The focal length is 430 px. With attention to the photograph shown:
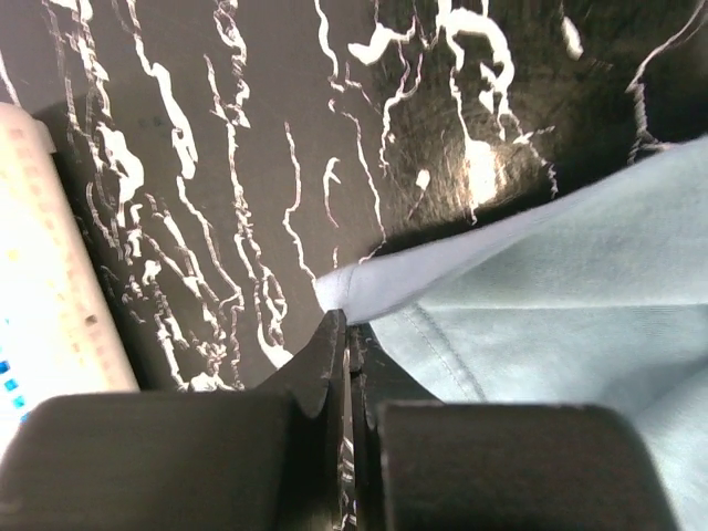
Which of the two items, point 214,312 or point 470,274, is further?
point 214,312

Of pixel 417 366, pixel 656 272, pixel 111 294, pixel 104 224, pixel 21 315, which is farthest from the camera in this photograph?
pixel 111 294

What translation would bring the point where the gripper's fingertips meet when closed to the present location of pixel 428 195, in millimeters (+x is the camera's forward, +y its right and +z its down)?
(4, 28, -46)

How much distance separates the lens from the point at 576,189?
0.129m

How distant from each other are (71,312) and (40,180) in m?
0.080

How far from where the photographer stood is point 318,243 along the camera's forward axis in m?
0.186

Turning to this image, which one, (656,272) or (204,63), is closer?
(656,272)

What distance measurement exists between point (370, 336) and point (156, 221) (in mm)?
168

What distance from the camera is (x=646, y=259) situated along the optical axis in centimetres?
12.2

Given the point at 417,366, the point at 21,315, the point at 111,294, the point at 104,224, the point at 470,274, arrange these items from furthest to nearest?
the point at 111,294, the point at 104,224, the point at 21,315, the point at 470,274, the point at 417,366

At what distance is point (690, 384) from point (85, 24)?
11.59 inches

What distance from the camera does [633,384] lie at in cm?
13.6

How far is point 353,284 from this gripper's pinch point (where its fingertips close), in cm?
3.2

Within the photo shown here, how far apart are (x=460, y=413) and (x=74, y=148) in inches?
11.41

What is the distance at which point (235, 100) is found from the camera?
0.182 m

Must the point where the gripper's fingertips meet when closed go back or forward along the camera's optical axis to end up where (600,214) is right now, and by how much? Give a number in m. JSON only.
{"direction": "back", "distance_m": 0.025}

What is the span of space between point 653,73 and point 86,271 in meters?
0.300

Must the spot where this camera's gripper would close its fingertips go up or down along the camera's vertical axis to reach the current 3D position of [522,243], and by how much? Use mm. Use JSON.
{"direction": "up", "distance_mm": 28}

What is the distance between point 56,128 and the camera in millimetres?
256

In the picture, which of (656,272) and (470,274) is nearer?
(656,272)

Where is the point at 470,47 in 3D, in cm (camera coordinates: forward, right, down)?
(13.1, 3.5, -6.8)

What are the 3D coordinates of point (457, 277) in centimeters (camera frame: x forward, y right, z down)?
(15.3, 3.6, 0.3)

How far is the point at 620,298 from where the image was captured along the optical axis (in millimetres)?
129

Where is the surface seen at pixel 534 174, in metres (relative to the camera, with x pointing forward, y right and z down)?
(0.134, 0.056, -0.030)

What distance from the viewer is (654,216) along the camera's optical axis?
11.8 cm

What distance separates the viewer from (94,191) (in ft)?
0.847

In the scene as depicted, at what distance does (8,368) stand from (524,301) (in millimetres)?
259
